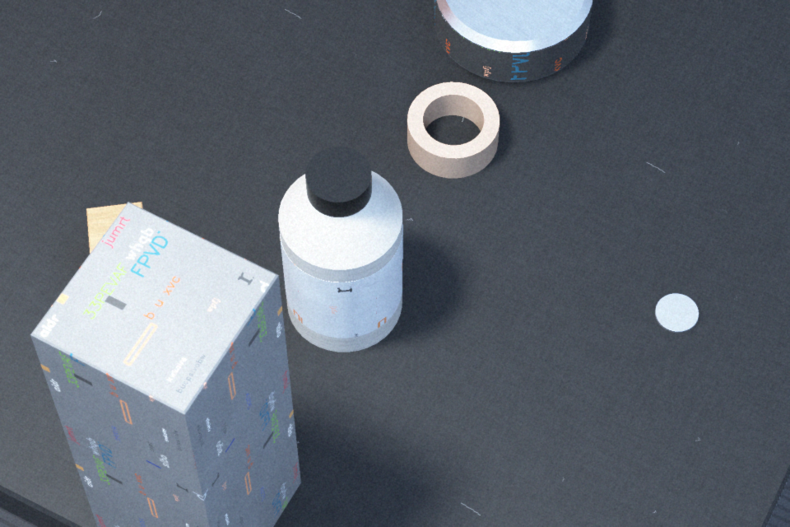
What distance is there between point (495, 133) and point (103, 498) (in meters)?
0.287

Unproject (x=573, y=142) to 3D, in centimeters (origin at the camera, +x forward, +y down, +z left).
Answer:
(102.0, -6.4, -9.4)

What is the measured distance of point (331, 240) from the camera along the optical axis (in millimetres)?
881

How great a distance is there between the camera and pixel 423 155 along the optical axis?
1001 millimetres

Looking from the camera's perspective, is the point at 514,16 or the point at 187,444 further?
the point at 514,16

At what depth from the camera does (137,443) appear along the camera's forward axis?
0.774 m

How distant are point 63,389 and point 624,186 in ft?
1.176

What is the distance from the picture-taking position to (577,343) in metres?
0.960

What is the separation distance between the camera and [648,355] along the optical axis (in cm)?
95.7

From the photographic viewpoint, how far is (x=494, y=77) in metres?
1.033

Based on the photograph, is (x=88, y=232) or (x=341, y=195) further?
(x=88, y=232)

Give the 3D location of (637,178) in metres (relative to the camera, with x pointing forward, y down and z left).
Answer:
(1.009, -0.045, -0.127)

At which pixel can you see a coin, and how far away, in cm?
[676, 313], 96.6 cm

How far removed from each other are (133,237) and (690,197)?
35.6 centimetres

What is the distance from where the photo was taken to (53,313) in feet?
2.429

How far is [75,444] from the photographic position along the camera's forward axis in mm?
817

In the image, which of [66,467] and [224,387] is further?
[66,467]

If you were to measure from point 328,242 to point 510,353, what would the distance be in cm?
12.8

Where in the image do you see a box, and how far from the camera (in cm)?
(173, 380), 72.6 cm
